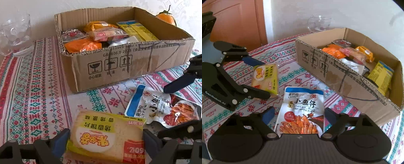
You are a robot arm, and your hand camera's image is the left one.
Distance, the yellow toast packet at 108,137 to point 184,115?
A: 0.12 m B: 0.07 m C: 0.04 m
A: 0.12 m
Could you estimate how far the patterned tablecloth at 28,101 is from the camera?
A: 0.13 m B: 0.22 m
B: 0.22 m
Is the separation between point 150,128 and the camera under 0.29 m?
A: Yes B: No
A: Yes
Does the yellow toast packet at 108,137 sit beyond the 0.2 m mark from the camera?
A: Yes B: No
B: No
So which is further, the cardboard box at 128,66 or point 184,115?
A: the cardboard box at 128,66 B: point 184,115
A: the cardboard box at 128,66
